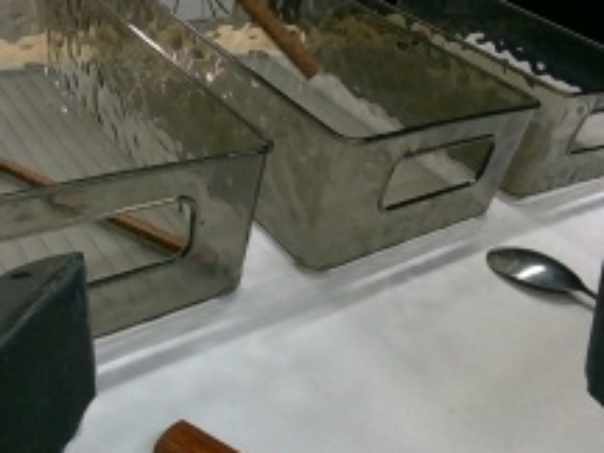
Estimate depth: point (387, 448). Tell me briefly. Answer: Seen from the camera, point (387, 448) lies at a depth of 22.6 centimetres.
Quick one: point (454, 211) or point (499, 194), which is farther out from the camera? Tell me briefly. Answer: Ranking point (499, 194) and point (454, 211) by depth, the farther comes out as point (499, 194).
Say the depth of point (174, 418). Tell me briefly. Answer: Point (174, 418) has a depth from the camera of 21.8 centimetres.
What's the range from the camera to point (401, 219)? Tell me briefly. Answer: The range from the camera to point (401, 219) is 31.8 centimetres.
